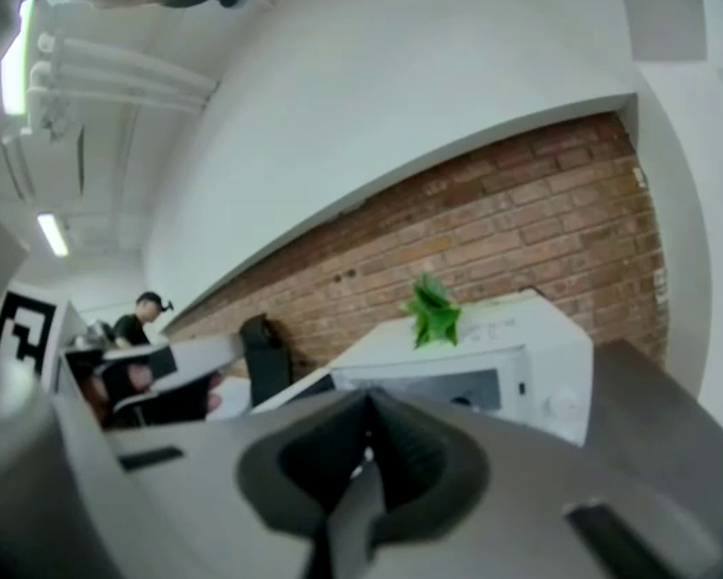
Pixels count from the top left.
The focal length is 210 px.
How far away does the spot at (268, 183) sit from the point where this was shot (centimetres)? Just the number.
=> 77.6
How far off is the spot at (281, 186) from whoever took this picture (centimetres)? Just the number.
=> 74.0
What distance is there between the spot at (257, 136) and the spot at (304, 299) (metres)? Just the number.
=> 0.797
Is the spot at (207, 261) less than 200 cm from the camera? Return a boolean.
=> True
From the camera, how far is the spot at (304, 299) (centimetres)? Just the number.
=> 95.1
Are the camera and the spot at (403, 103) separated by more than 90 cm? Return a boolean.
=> False
